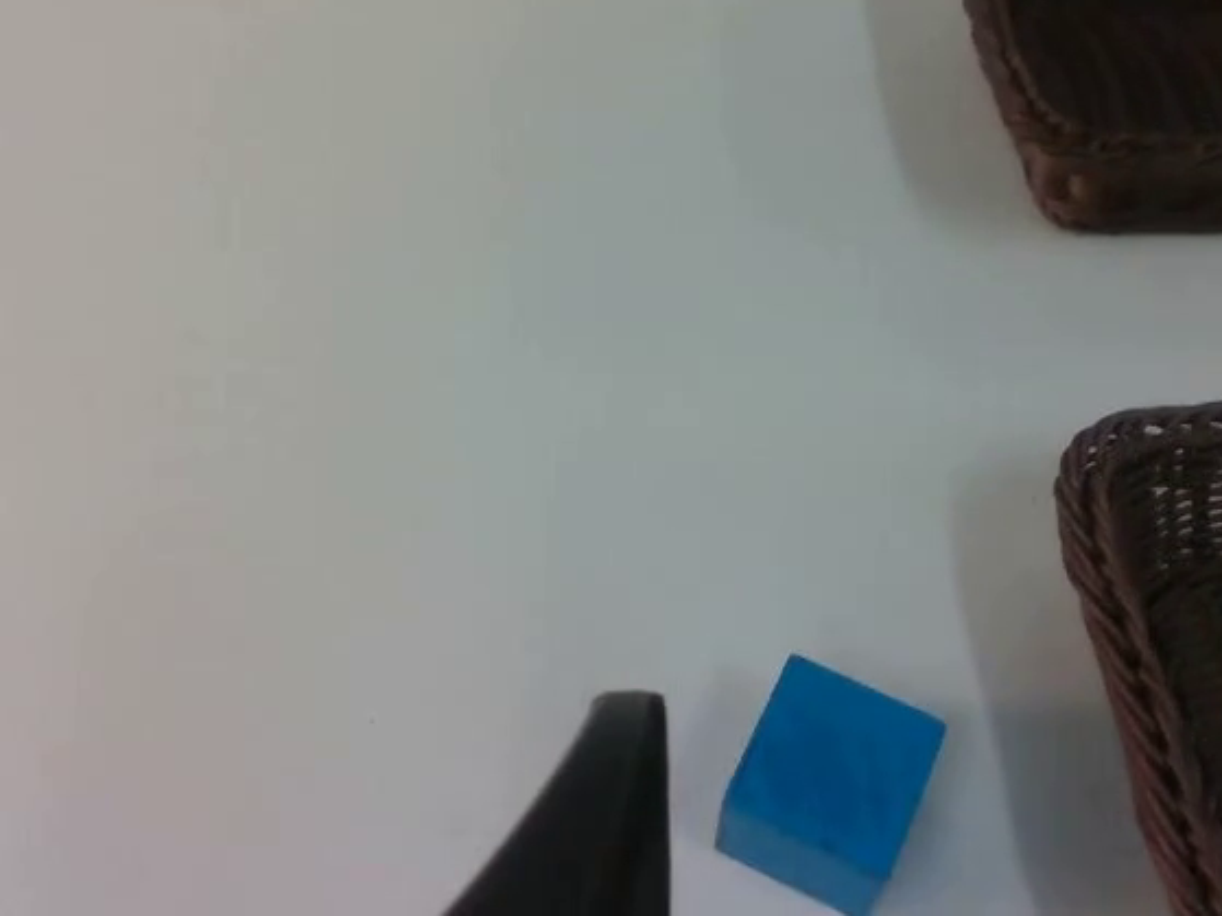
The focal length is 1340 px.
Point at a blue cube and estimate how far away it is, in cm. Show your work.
Pixel: (833, 781)
Opposite edges: (745, 750), (910, 824)
Apparent size = sqrt((910 - 745)**2 + (824 - 750)**2) = 181 px
True size ~ 4.8 cm
Depth = focal length * true size / apparent size = 1340 * 4.8 / 181 = 35.5 cm
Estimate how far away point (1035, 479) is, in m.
0.485
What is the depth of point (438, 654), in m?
0.436
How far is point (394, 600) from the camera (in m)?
0.446
